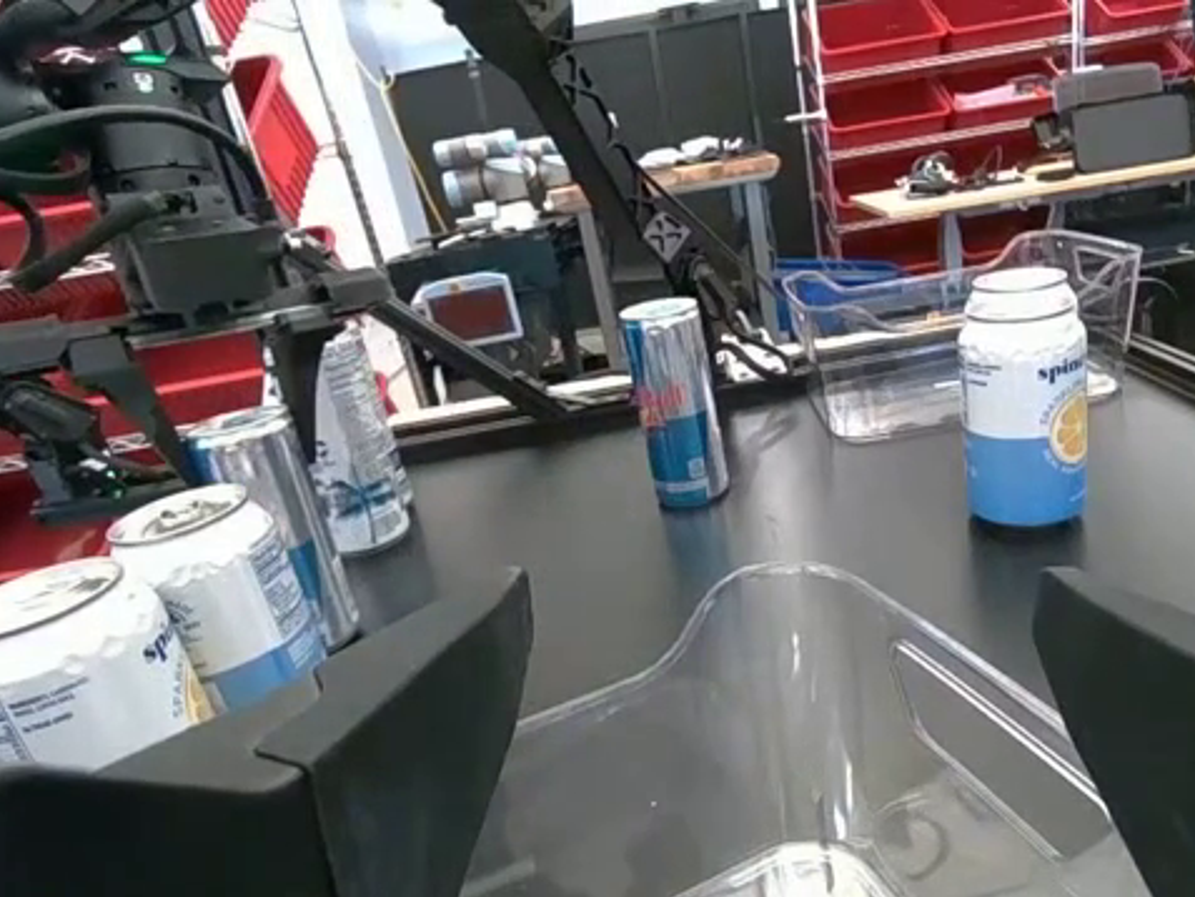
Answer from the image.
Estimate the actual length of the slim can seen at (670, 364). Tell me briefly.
Roughly 14.0 cm at its longest.
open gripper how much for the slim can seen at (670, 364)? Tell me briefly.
Roughly 5.1 cm.
